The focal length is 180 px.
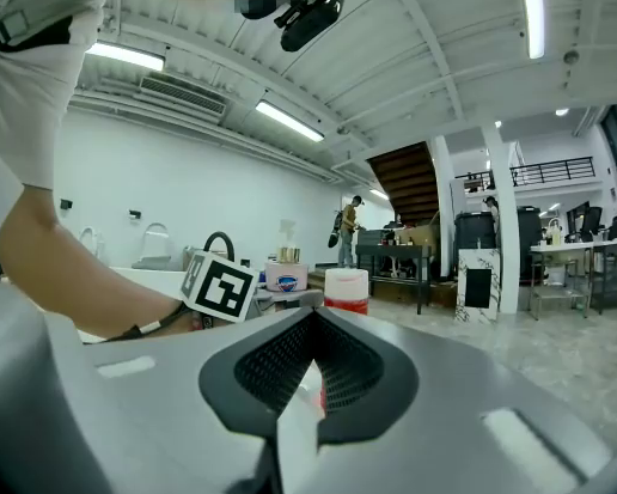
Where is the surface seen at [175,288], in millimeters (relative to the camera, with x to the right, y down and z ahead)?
(-734, 248, 895)

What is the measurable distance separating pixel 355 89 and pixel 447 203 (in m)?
2.343

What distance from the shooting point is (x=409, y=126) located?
228.7 centimetres

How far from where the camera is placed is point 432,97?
1.602 m

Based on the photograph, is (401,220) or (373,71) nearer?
(373,71)

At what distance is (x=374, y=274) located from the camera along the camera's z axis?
2.724 metres

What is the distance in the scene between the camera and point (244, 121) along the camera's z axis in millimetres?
2510

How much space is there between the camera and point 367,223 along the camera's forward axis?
15.770 ft

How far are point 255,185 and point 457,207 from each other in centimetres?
388.1

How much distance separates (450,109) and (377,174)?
194.0 cm

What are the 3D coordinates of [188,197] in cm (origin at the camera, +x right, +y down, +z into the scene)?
(-188.0, -70.8, 249.3)

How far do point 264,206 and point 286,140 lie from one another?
1342 millimetres

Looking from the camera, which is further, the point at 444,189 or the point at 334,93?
the point at 444,189

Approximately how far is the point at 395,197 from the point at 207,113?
158.43 inches

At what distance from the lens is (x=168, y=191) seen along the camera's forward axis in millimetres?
2287

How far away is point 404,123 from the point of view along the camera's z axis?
2.258 m

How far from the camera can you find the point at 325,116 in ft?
6.978

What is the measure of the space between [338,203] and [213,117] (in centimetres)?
336.6

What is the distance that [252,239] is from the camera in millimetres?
3220

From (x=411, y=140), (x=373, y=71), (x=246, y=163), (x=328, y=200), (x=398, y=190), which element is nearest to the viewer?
(x=373, y=71)

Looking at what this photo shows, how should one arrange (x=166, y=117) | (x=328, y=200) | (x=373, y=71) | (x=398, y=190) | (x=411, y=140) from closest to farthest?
(x=373, y=71) → (x=166, y=117) → (x=411, y=140) → (x=398, y=190) → (x=328, y=200)

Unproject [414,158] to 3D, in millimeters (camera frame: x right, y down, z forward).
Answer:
(2015, -1647, 2857)
